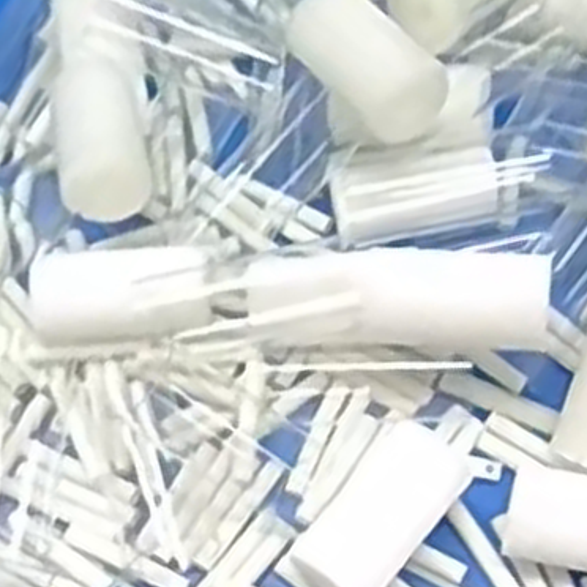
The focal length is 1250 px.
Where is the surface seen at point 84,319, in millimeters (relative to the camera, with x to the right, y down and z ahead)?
(-47, 6, 290)

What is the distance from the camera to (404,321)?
27.7 cm

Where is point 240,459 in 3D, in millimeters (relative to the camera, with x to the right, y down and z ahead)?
(-12, 39, 290)

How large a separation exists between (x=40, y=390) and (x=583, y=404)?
12.8 centimetres

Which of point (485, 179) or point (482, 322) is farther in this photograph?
point (485, 179)

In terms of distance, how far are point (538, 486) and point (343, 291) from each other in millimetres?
61

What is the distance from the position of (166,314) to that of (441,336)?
6.3cm

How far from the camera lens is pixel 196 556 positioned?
281mm

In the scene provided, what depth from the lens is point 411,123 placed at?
11.24 inches

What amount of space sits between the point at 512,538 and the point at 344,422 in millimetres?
52

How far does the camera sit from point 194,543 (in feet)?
0.926

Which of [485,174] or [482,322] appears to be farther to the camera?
[485,174]

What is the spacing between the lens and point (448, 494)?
0.274m

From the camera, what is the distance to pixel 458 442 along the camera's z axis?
0.292 metres

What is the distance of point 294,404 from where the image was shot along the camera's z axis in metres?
0.300

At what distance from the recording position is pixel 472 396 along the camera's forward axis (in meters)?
0.296

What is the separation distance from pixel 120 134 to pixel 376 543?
0.110 m

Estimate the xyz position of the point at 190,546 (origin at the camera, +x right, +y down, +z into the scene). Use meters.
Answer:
(-0.023, 0.057, 0.282)

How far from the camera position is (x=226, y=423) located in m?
0.298
